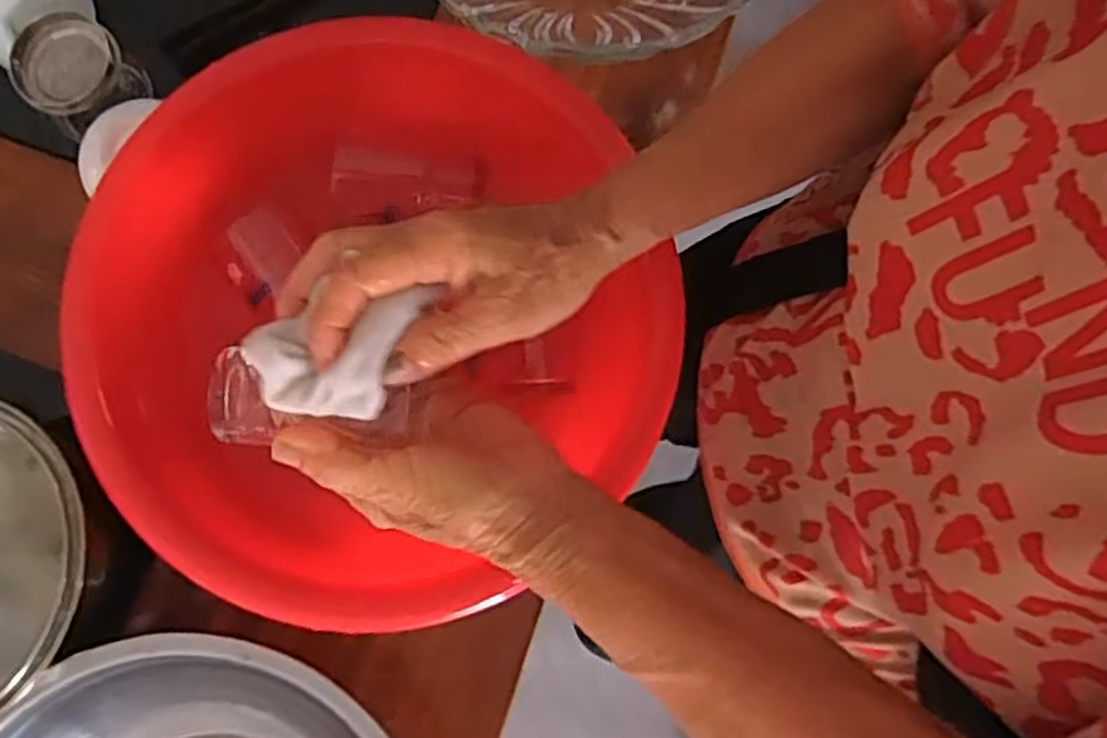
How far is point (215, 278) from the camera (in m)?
0.409
